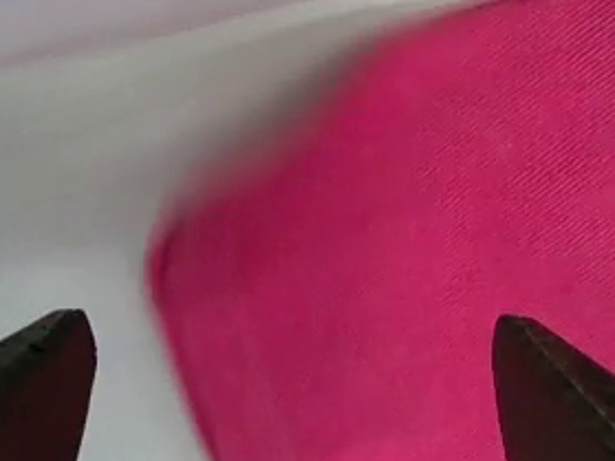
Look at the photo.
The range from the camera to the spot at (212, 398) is 24 cm.
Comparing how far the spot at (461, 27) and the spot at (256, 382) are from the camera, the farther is the spot at (256, 382).
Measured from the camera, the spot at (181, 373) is 24 cm away.
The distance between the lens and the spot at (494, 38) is 20 cm.
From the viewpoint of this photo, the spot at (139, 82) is 22 cm away.
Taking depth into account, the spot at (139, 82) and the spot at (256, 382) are 9 cm apart.
